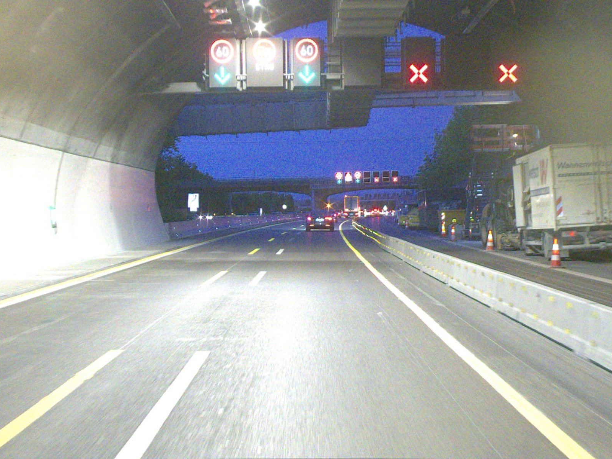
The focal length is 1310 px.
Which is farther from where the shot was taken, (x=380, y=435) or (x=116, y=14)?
(x=116, y=14)

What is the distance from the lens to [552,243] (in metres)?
38.0

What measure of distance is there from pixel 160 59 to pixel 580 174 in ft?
39.8

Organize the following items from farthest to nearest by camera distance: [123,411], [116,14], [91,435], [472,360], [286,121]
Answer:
[286,121] → [116,14] → [472,360] → [123,411] → [91,435]

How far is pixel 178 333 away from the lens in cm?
1609

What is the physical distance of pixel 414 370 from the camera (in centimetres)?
1244

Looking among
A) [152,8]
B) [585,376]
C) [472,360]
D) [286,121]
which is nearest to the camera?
[585,376]

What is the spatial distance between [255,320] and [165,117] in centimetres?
2881

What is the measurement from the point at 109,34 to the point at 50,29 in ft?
14.8

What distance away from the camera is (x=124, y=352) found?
540 inches

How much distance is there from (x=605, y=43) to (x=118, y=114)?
45.4ft

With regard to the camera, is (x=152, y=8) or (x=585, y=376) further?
(x=152, y=8)

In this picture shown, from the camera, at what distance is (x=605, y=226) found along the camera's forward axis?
35.0 m

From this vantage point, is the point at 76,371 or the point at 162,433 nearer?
the point at 162,433

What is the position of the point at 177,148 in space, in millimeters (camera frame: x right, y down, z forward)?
(-5680, -3546, 57902)

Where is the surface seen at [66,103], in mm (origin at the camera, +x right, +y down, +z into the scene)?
(-5661, -2969, 31031)

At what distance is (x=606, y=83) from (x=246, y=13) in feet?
36.1

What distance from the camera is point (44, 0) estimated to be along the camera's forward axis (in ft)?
77.6

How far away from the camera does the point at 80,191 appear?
36851 millimetres

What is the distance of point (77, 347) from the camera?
14.4 meters

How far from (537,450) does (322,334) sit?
7.59 metres

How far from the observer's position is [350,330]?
16.6 meters

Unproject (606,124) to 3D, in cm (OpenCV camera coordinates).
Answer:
(981, -342, 4270)
